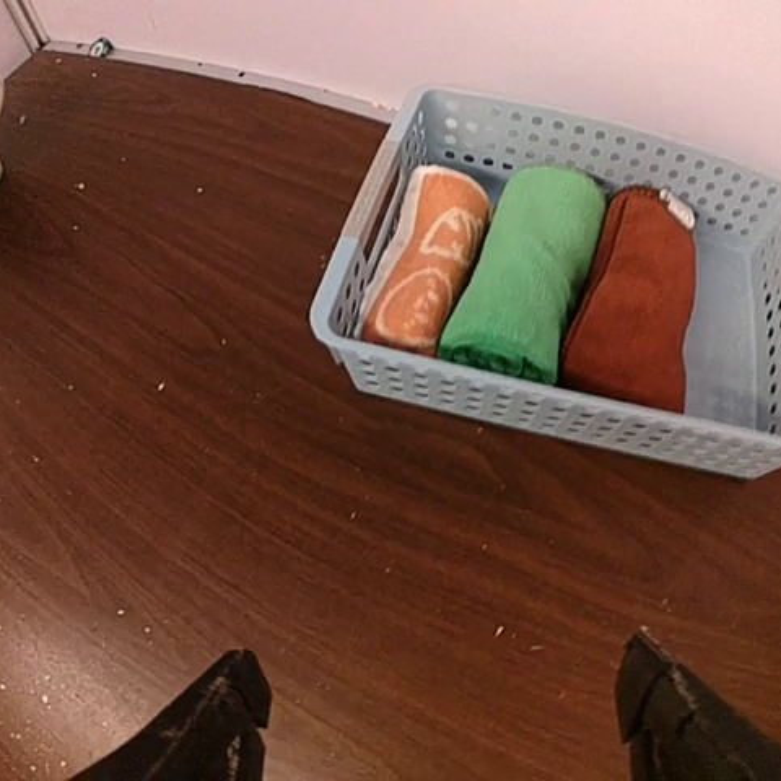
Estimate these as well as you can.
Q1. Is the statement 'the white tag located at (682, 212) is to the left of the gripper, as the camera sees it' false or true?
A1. False.

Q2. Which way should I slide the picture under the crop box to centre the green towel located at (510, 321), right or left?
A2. Left.

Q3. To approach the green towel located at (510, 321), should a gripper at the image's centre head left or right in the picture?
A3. Right.

